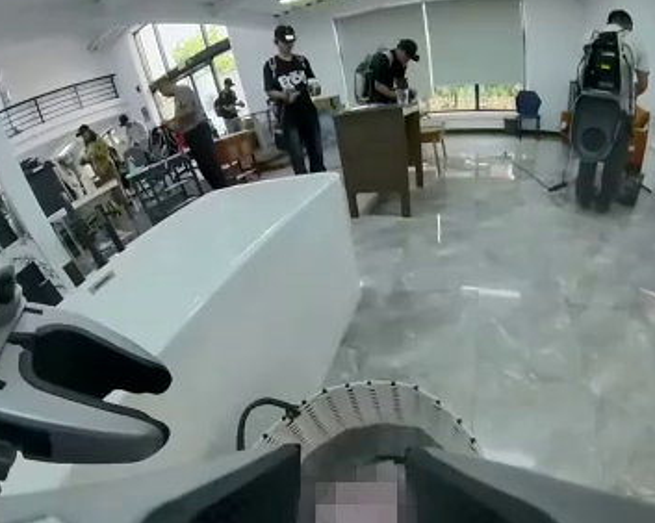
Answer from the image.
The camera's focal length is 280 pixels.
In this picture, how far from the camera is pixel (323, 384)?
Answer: Approximately 0.95 meters.
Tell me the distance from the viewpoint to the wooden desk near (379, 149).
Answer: Roughly 1.83 meters.
